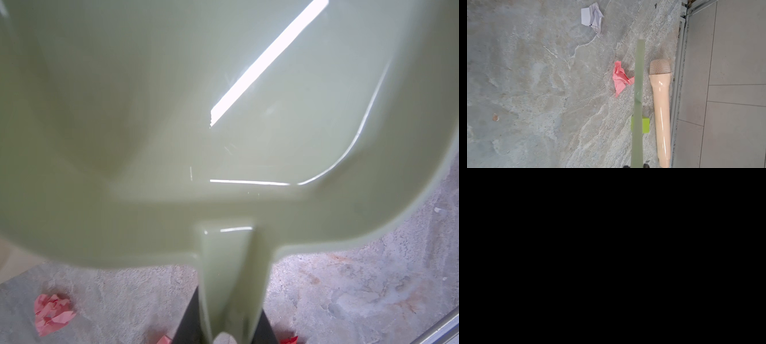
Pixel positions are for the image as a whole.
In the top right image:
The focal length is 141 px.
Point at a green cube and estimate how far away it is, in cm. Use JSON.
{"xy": [646, 124], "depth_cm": 29.6}
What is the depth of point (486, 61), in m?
0.212
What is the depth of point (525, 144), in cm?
23.6
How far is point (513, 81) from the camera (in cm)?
22.6
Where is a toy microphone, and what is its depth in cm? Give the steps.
Location: (661, 110)
Edges: (658, 163), (660, 59)
Size in pixels = √((660 - 658)² + (163 - 59)²) = 104 px
True size ≈ 22.7 cm
Depth = focal length · true size / size in pixels = 141 · 22.7 / 104 = 30.8 cm
